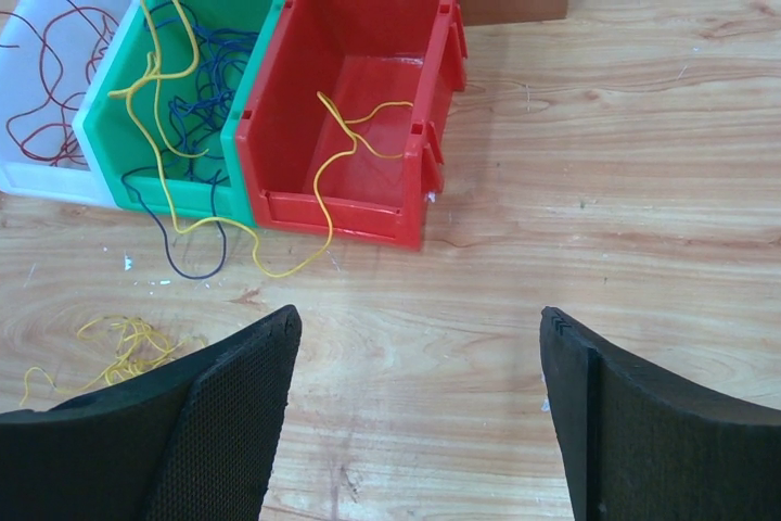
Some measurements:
**Question:** State whether the red plastic bin near column 368, row 51 lies to the right or left of the green plastic bin near column 123, row 149 as seen in the image.
**Answer:** Right.

**Question:** quick one: in the image, would the red plastic bin near column 368, row 51 go down or up to get to the green plastic bin near column 123, row 149?
**Answer:** Down.

**Question:** Suppose the gripper extends 0.09 m forward. Do the fingertips end up beyond the point level with the green plastic bin near column 123, row 149? (yes/no)
**Answer:** No.

